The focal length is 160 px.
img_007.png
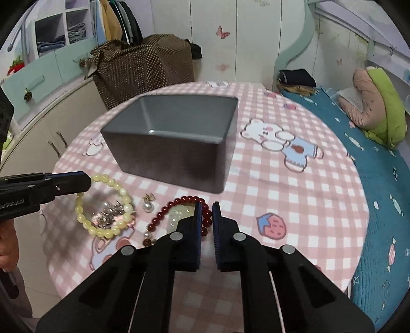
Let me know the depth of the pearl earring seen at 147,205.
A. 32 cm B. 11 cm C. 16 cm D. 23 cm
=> C.
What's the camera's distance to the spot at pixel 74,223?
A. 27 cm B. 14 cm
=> B.
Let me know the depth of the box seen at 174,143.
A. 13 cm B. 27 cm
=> A.
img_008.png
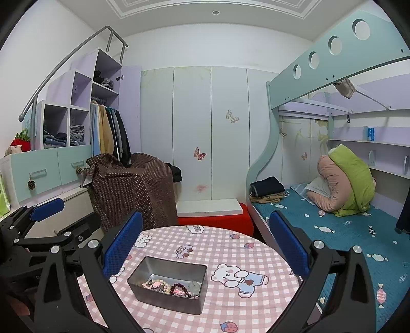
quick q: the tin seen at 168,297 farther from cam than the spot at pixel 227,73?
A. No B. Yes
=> A.
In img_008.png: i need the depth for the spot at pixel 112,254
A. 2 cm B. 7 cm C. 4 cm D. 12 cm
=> B.
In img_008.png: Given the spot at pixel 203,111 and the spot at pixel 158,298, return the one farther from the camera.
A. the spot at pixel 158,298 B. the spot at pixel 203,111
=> B.
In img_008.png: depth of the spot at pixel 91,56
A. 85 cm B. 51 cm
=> A.
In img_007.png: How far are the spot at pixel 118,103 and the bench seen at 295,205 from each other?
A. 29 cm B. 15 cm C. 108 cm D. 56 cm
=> C.
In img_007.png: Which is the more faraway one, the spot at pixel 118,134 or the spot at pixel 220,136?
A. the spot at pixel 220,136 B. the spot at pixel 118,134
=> A.
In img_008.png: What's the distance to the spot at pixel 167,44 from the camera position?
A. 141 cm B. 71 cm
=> A.
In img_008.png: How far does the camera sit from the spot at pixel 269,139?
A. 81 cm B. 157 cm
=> B.
